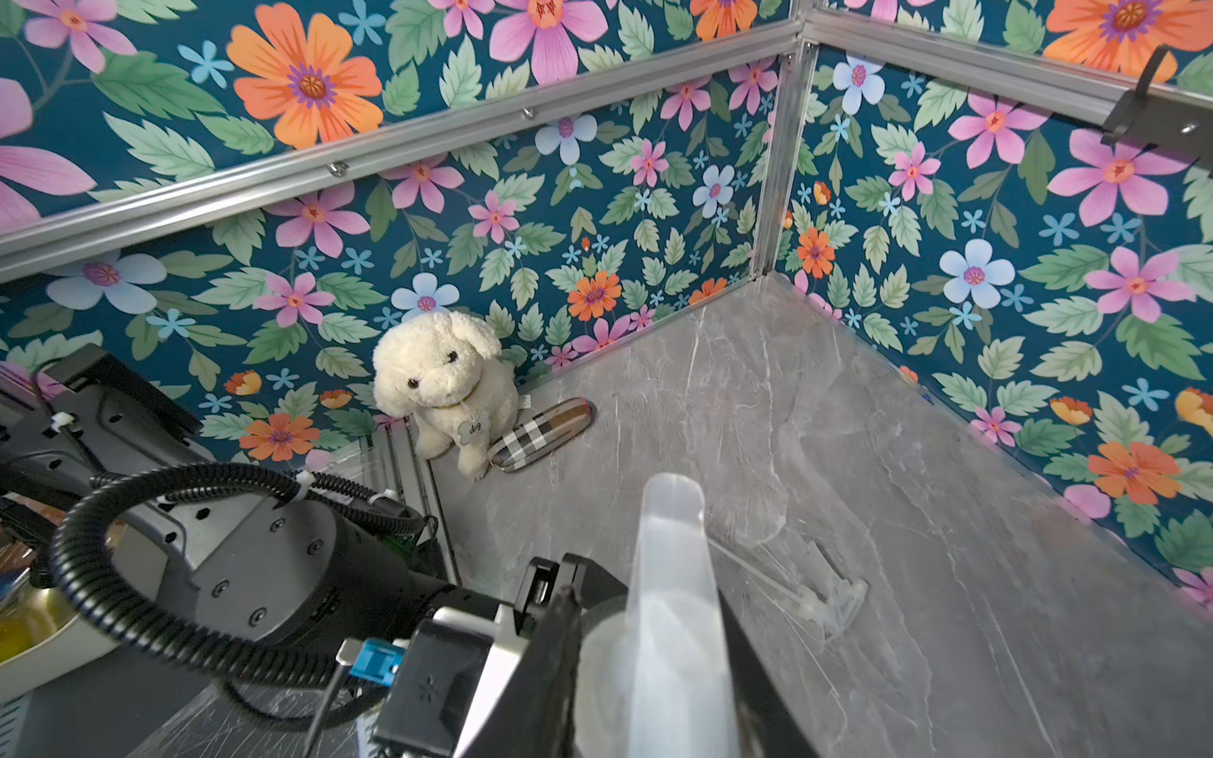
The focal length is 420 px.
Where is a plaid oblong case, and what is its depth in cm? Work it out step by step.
Pixel: (562, 422)
Edge pixels: (493, 465), (591, 403)
Span in the image = √((591 - 493)² + (465 - 403)²) = 116 px
Physical span ≈ 16.6 cm
Depth = focal length × physical span / span in the image = 420 × 16.6 / 116 = 60.1 cm
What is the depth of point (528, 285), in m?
0.664
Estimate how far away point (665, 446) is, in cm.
64.1
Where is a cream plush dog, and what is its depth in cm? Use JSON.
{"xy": [444, 380], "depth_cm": 52.1}
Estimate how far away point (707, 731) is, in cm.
6.1
